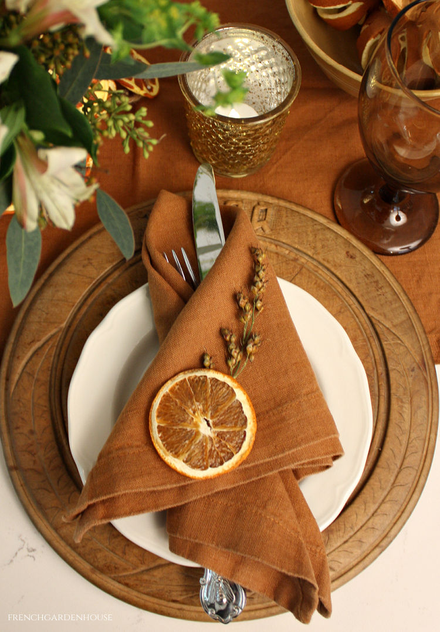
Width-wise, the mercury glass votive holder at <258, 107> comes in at 6.9 cm.
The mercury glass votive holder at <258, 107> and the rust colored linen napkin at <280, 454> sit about 22.1 cm from each other.
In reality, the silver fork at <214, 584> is 2.2 cm wide.
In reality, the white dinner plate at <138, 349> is 16.9 cm wide.
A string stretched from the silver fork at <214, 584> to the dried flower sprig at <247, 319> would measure 14.2 cm.
